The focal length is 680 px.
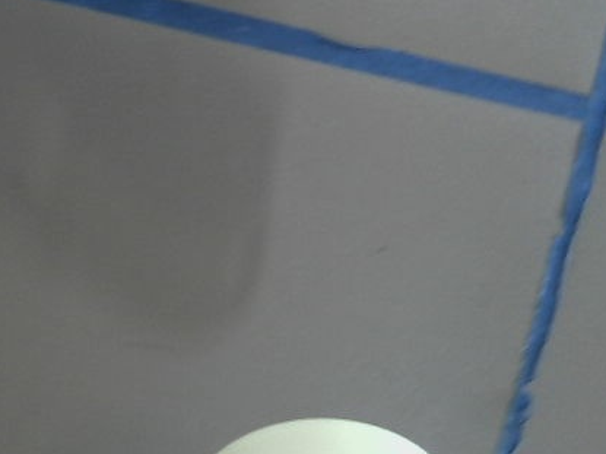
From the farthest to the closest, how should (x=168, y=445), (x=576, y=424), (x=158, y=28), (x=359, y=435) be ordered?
(x=576, y=424)
(x=168, y=445)
(x=158, y=28)
(x=359, y=435)

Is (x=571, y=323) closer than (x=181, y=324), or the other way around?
(x=181, y=324)

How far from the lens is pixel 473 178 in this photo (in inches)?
10.02

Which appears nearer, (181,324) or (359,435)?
(359,435)

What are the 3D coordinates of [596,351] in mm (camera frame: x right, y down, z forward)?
(115, 48, 273)

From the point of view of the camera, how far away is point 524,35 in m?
0.25

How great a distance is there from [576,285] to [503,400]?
0.173 feet

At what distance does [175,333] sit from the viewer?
24.7 centimetres

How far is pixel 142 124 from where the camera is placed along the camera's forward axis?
0.767 feet

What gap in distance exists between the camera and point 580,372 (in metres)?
0.27

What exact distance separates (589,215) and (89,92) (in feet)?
0.62

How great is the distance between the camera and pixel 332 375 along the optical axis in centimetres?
25.8

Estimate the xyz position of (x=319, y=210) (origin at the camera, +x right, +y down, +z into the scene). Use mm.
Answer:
(6, -6, 248)

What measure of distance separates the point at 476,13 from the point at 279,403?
16.0 centimetres

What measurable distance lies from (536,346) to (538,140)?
0.08m

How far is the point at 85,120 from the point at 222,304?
81 millimetres

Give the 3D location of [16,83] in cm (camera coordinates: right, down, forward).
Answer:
(-9.7, -4.9, 22.5)

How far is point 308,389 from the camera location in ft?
0.84

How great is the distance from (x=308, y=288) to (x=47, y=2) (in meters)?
0.14

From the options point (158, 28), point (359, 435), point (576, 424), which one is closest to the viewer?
point (359, 435)

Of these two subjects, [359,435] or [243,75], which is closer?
[359,435]

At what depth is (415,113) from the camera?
0.812ft

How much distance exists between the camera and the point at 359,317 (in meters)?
0.26
